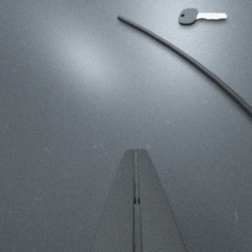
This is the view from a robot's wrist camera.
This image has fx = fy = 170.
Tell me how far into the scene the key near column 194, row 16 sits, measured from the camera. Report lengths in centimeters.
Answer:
Around 17.2 centimeters.
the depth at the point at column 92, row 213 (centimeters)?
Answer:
Looks like 16.1 centimeters.
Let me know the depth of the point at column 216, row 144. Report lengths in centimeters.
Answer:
It's 13.3 centimeters away.
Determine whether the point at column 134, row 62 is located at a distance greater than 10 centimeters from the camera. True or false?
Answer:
True.
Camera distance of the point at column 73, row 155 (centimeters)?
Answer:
I'd say 18.8 centimeters.
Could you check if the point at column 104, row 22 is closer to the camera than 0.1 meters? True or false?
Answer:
False.
